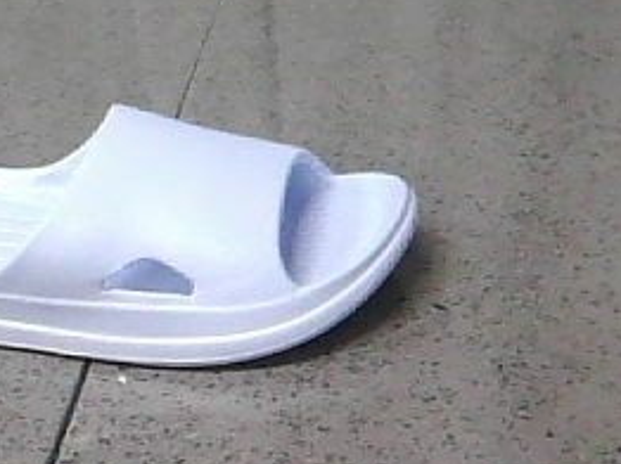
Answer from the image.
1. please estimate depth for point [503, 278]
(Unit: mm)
442 mm.
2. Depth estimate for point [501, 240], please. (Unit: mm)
464 mm.
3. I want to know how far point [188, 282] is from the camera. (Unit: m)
0.398 m.
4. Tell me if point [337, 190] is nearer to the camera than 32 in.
Yes.
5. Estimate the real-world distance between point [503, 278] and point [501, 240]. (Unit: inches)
1.1 in.
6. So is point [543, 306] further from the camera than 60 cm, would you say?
No.
